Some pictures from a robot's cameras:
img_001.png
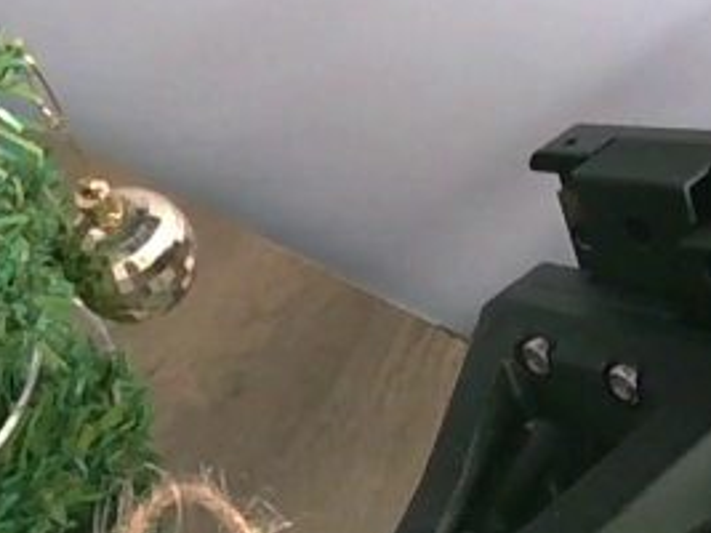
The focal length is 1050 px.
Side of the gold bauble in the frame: left.
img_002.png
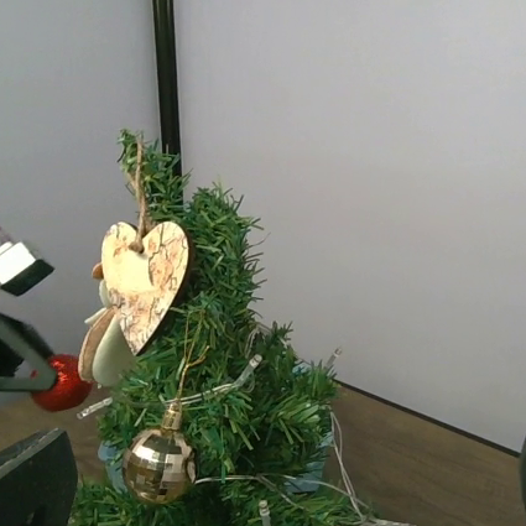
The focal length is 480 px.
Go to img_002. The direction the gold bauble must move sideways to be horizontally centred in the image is right.
